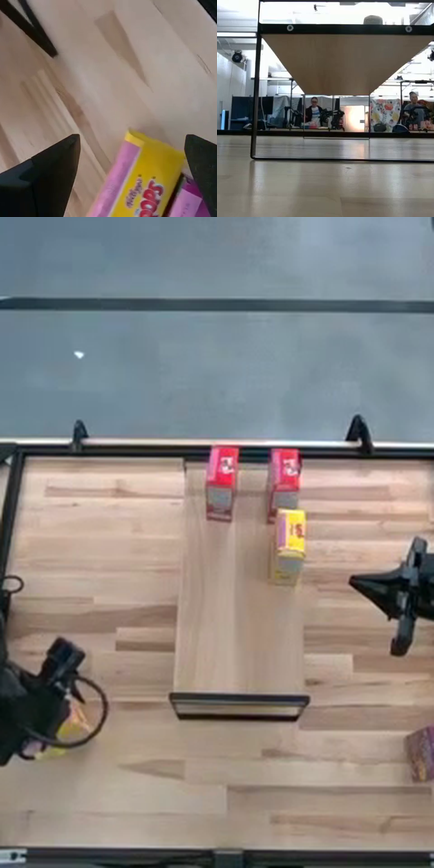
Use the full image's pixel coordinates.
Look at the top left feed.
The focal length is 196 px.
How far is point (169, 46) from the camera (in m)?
0.262
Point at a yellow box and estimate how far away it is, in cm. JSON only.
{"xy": [142, 175], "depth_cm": 11.8}
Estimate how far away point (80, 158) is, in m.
0.248
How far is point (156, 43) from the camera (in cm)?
26.4
